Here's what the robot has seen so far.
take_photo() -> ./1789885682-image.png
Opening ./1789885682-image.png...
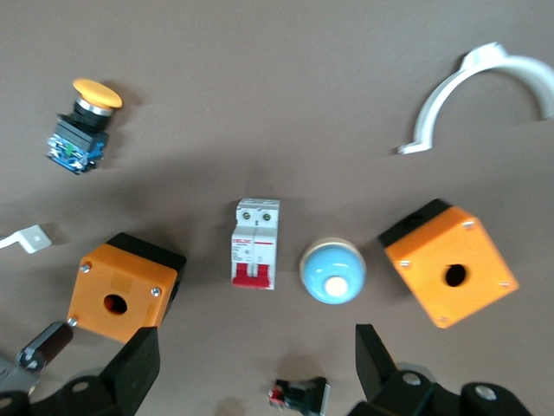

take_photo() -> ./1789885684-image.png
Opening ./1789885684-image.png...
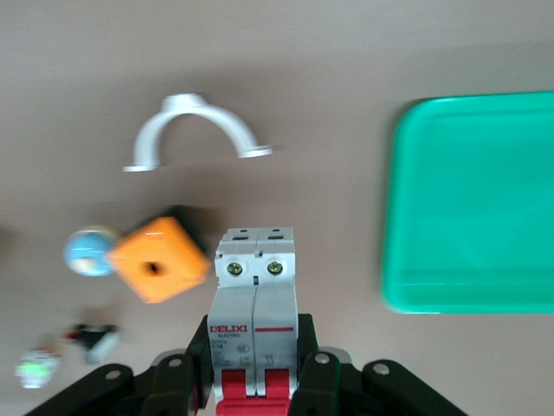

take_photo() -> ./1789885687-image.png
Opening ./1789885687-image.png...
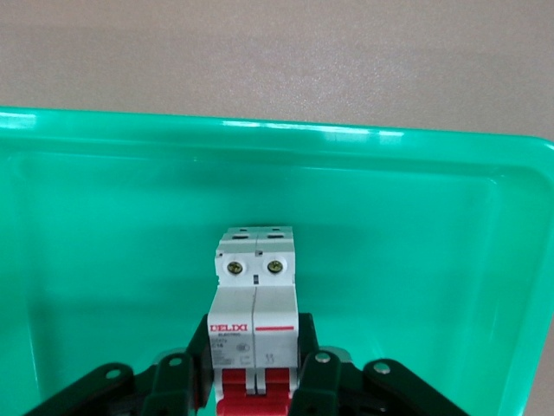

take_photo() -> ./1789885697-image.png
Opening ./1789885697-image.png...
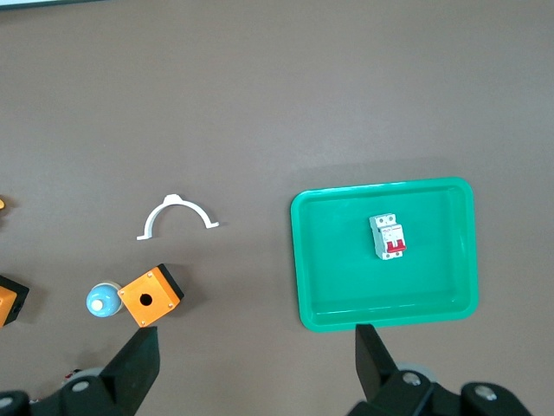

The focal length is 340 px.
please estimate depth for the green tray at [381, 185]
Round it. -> Looking through the camera, the green tray at [381, 185] is about 60 cm away.
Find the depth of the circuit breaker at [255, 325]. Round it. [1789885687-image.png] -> The depth of the circuit breaker at [255, 325] is 13 cm.
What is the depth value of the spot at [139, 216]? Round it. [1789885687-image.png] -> In camera coordinates, the spot at [139, 216] has a depth of 20 cm.
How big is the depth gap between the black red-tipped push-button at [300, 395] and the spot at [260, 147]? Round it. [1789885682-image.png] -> With the spot at [260, 147] set to zero depth, the black red-tipped push-button at [300, 395] sits at 5 cm.
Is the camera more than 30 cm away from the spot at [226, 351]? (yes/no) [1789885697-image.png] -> yes
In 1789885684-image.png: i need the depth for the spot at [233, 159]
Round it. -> From where the picture was taken, the spot at [233, 159] is about 37 cm away.
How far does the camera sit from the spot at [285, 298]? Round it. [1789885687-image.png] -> The picture puts the spot at [285, 298] at a depth of 14 cm.
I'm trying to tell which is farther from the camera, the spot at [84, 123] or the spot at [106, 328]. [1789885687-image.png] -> Between the spot at [84, 123] and the spot at [106, 328], the more distant from the lens is the spot at [106, 328].
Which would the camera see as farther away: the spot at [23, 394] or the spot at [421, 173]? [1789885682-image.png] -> Seen from the camera, of the spot at [23, 394] and the spot at [421, 173] the further one is the spot at [421, 173].
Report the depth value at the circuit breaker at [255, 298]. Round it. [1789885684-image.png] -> From where the picture was taken, the circuit breaker at [255, 298] is about 14 cm away.
